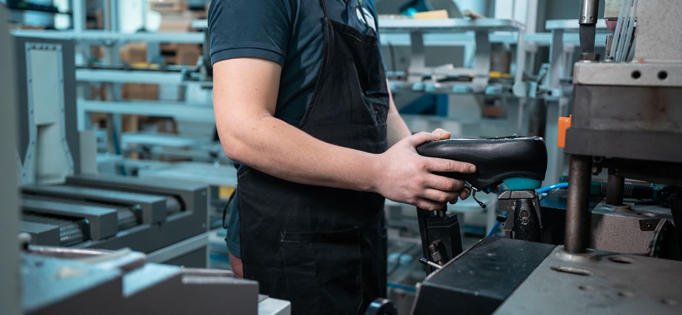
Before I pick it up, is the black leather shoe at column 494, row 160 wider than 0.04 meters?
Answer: Yes.
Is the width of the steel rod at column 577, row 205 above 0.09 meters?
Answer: No.
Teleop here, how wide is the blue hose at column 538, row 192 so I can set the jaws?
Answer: I'd estimate 0.01 meters.
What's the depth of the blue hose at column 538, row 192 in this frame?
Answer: Its depth is about 2.01 meters.
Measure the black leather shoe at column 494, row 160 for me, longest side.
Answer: Looks like 0.25 meters.
